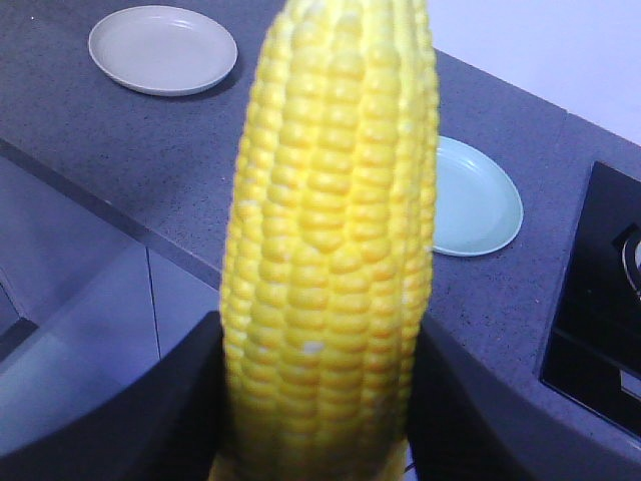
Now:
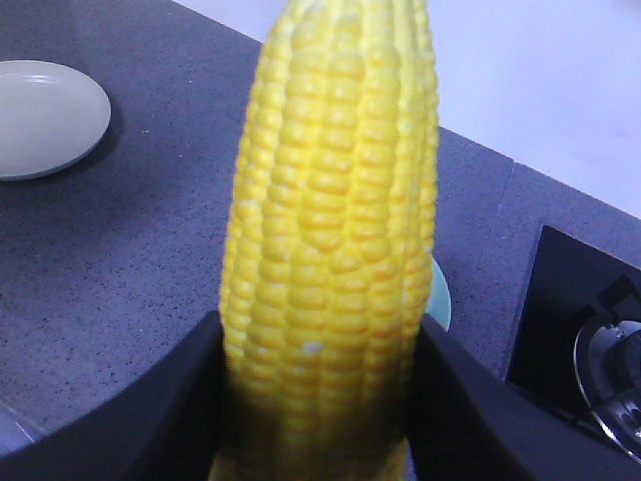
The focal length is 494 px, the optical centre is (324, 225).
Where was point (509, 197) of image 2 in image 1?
[565, 138]
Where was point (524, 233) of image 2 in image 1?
[578, 166]
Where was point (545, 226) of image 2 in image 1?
[596, 163]
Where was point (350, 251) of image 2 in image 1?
moved
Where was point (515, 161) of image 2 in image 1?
[567, 112]
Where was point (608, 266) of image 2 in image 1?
out of view
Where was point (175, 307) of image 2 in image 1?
hidden
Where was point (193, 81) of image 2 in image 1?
hidden
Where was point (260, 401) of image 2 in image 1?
on the gripper
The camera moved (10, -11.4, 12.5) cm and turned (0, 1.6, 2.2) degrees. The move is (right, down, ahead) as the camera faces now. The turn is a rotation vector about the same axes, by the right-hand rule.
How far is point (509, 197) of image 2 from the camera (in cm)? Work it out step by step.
In image 1: (565, 138)
Lens distortion: small
Without the rotation = (565, 138) rotated by (0, -1.6, -2.2) degrees = (545, 130)
Shift in y = 130 - 197 = -67 px
Pixels from centre = 130 - 225 = -95 px
Depth = (focal length × move down - pixels from centre × move ahead) / shift = (494 × (-11.4) - (-95) × 12.5) / (-67) = (-5631.6 - (-1187.5)) / (-67) = -4444.1 / (-67) = 66.3 cm
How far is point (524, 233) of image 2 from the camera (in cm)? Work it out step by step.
In image 1: (578, 166)
Lens distortion: small
Without the rotation = (578, 166) rotated by (0, -1.6, -2.2) degrees = (558, 157)
Shift in y = 157 - 233 = -76 px
Pixels from centre = 157 - 225 = -68 px
Depth = (focal length × move down - pixels from centre × move ahead) / shift = (494 × (-11.4) - (-68) × 12.5) / (-76) = (-5631.6 - (-850)) / (-76) = -4781.6 / (-76) = 62.9 cm
